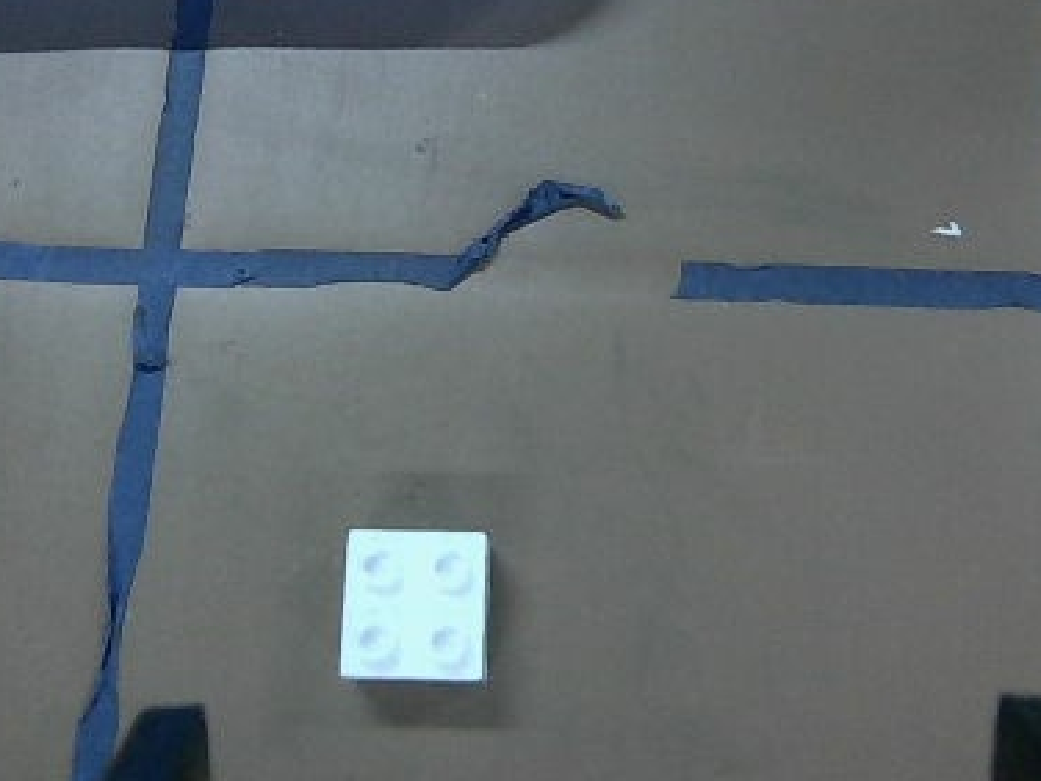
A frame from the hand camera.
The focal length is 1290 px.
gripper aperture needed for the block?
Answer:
It measures about 3.2 cm.
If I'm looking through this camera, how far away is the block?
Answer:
Somewhere near 28.8 cm.
